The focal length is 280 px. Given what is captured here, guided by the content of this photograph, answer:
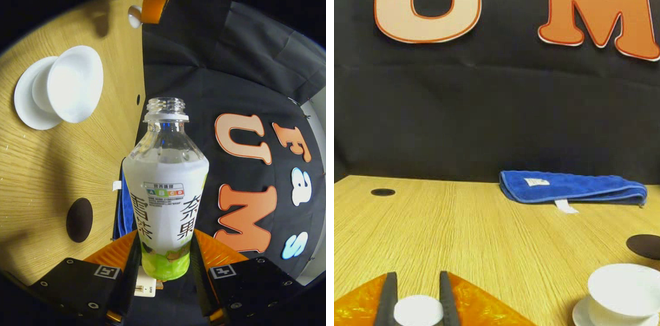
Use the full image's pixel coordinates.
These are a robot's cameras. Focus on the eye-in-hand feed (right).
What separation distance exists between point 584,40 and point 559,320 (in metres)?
0.68

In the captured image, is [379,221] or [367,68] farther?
[367,68]

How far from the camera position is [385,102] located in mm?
656

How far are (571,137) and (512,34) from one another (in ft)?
1.09

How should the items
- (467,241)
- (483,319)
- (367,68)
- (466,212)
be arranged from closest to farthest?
1. (483,319)
2. (467,241)
3. (466,212)
4. (367,68)

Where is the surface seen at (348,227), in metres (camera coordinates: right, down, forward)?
(-0.224, 0.117, 0.372)

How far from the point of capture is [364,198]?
0.53 meters

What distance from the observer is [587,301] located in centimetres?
23.2

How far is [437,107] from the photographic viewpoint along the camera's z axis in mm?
682

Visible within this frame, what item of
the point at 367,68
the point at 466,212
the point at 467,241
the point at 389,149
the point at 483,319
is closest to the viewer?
the point at 483,319

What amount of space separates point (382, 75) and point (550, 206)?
1.788 ft

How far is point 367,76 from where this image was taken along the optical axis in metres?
0.62

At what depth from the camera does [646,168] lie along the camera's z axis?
0.75m

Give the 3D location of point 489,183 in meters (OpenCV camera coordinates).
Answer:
(-0.019, 0.063, 0.755)

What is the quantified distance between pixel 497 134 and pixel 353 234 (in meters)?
0.46

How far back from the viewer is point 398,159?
71.1cm

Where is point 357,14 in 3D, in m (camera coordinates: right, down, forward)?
(-0.334, -0.452, 0.562)

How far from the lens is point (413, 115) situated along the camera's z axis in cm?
68.1

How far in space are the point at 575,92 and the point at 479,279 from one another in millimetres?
569

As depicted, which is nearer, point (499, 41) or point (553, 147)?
point (499, 41)

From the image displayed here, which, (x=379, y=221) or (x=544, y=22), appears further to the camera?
(x=544, y=22)

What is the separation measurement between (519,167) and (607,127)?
273 millimetres

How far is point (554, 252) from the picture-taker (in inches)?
15.04
